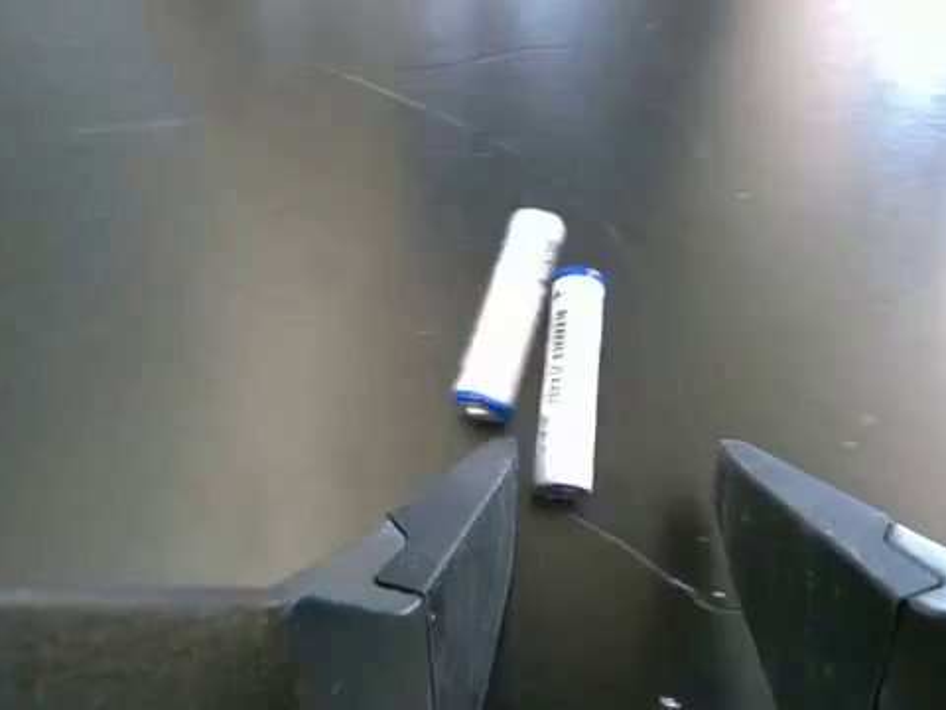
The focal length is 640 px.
Operator: How wide does the white battery @ (493, 363) measure?
Robot: ~1.1 centimetres
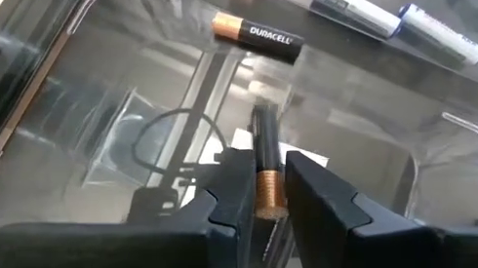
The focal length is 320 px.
Operator: How wide does the black-and-copper battery @ (270, 41) measure?
Robot: ~1.3 centimetres
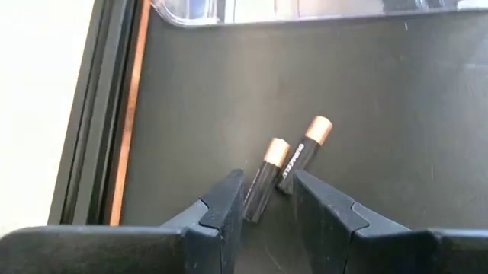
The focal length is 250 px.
Operator: How wide does the dark copper-tipped battery @ (260, 191) measure?
Robot: ~1.1 centimetres
